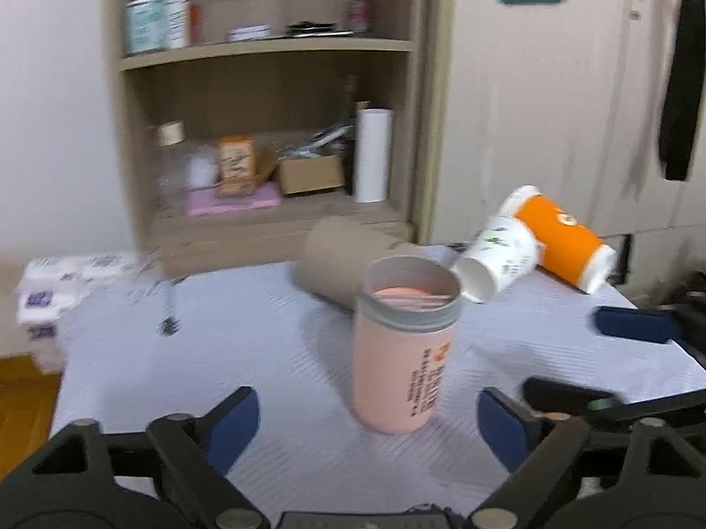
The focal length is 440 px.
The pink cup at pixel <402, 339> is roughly 56 millimeters across.
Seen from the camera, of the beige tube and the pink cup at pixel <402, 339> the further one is the beige tube.
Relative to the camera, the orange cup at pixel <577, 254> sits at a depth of 441 millimeters.
